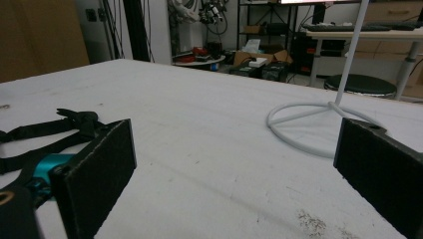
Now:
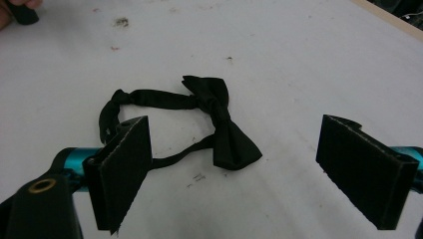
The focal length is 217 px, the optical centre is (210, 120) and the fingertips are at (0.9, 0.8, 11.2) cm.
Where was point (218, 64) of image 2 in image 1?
[92, 108]
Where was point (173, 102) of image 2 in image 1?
[50, 128]
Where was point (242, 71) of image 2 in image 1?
[111, 107]
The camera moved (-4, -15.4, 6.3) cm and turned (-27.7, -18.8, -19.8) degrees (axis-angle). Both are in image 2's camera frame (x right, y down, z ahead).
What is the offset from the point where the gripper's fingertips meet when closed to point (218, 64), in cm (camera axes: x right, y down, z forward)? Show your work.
In image 1: (92, 108)
Lens distortion: small
Without the rotation = (92, 108) rotated by (27.7, 18.8, 19.8) degrees = (190, -33)
Disparity in y = -33 − 64 = -97 px
Pixels from centre = -33 − 120 = -153 px
Depth = (focal length × move down − pixels from centre × move ahead) ÷ disparity = (217 × (-15.4) − (-153) × 6.3) ÷ (-97) = (-3341.8 − (-963.9)) ÷ (-97) = -2377.9 ÷ (-97) = 24.5 cm
Right of the camera = (x − centre x) × depth ÷ focal length = (218 − 210) × 24.5 ÷ 217 = 0.9 cm
Down from the camera = (y − centre y) × depth ÷ focal length = (64 − 120) × 24.5 ÷ 217 = -6.3 cm
From the fingertips = (right, down, depth) − fingertips = (0.9, -6.3, 24.5) − (0.9, 0.8, 11.2) = (0.0, -7.1, 13.3) cm
If I closed now, would that point be between the fingertips? no
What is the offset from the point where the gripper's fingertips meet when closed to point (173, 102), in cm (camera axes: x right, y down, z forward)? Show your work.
In image 1: (50, 128)
Lens distortion: small
Without the rotation = (50, 128) rotated by (27.7, 18.8, 19.8) degrees = (150, -19)
Disparity in y = -19 − 102 = -121 px
Pixels from centre = -19 − 120 = -139 px
Depth = (focal length × move down − pixels from centre × move ahead) ÷ disparity = (217 × (-15.4) − (-139) × 6.3) ÷ (-121) = (-3341.8 − (-875.7)) ÷ (-121) = -2466.1 ÷ (-121) = 20.4 cm
Right of the camera = (x − centre x) × depth ÷ focal length = (173 − 210) × 20.4 ÷ 217 = -3.5 cm
Down from the camera = (y − centre y) × depth ÷ focal length = (102 − 120) × 20.4 ÷ 217 = -1.7 cm
From the fingertips = (right, down, depth) − fingertips = (-3.5, -1.7, 20.4) − (0.9, 0.8, 11.2) = (-4.4, -2.5, 9.2) cm
If I closed now, would that point be between the fingertips? no
